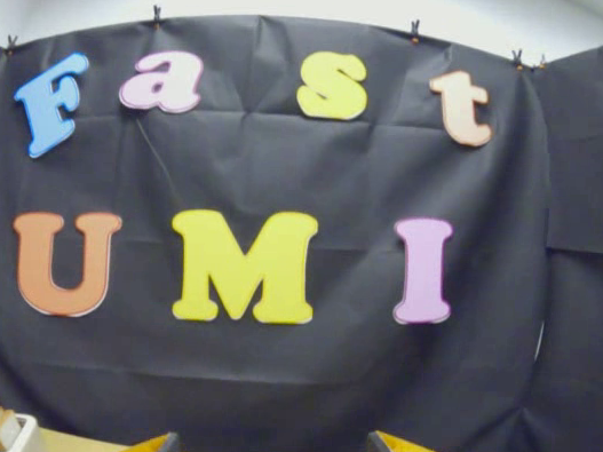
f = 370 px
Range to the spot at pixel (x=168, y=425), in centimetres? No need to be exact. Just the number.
77
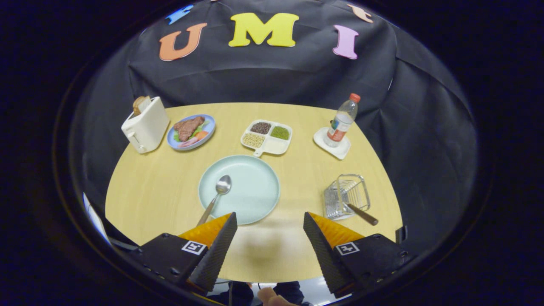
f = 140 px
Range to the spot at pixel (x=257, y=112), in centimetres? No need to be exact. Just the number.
60
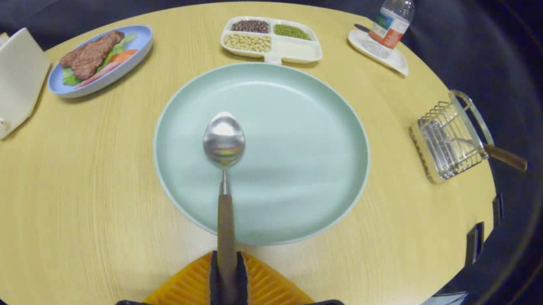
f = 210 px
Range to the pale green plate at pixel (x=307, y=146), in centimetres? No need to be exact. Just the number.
22
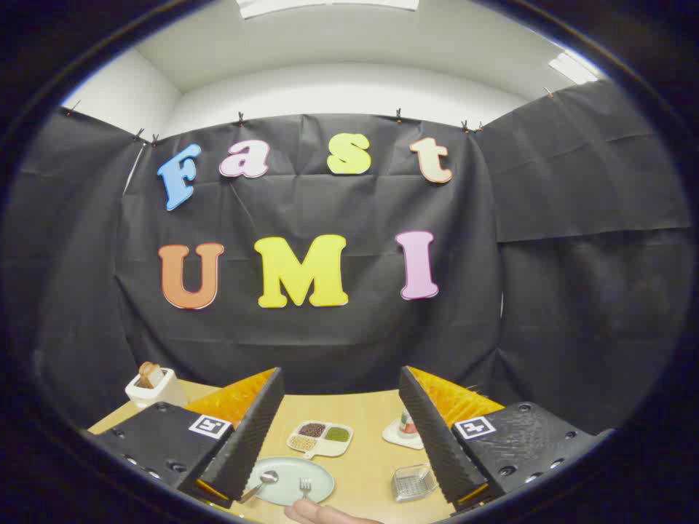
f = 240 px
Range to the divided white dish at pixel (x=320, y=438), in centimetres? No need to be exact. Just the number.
43
